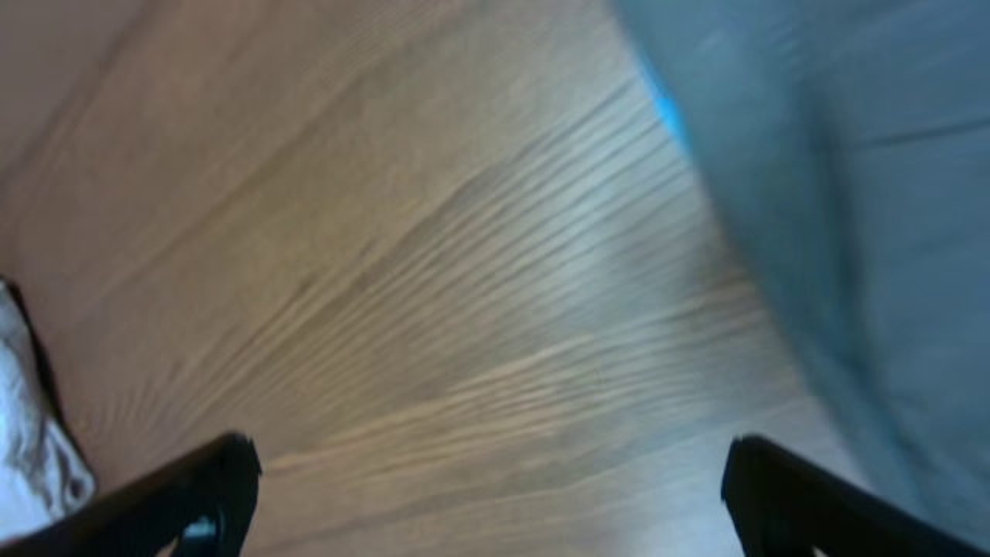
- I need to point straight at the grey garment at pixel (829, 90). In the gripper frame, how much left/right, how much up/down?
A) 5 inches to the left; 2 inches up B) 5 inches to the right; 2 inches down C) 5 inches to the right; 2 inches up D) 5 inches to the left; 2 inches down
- C
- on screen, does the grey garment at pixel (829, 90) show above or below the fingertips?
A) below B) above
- B
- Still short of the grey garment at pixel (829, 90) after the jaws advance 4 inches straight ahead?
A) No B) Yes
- B
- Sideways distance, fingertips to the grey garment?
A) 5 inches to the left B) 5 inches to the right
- B
